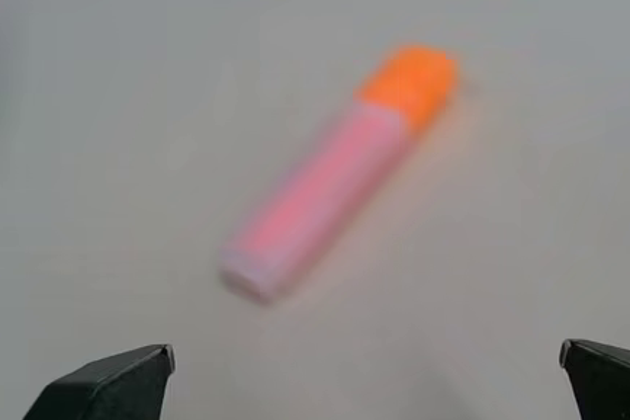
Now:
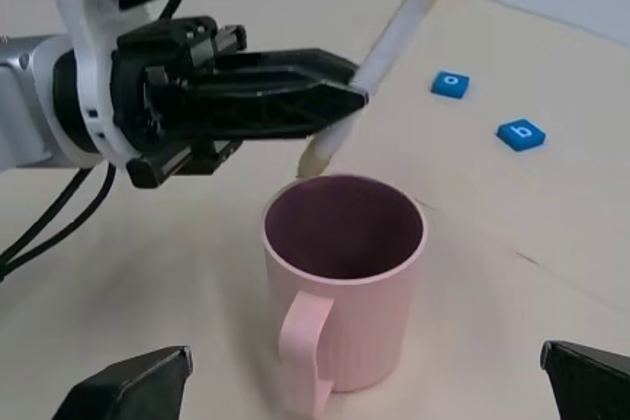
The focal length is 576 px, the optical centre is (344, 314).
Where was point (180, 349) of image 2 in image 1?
on the gripper
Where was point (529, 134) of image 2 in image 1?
out of view
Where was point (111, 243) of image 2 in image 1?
[24, 146]
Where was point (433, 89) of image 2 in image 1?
out of view
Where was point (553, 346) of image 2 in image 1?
on the gripper
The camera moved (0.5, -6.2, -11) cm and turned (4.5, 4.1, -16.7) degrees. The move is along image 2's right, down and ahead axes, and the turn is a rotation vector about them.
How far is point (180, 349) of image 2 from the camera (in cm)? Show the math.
Match in image 1: it moves with the camera, so can't triangulate
Depth ≈ 10.2 cm
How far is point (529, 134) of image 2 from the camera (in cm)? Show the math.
Match in image 1: out of view, so can't triangulate
Depth ≈ 48.5 cm
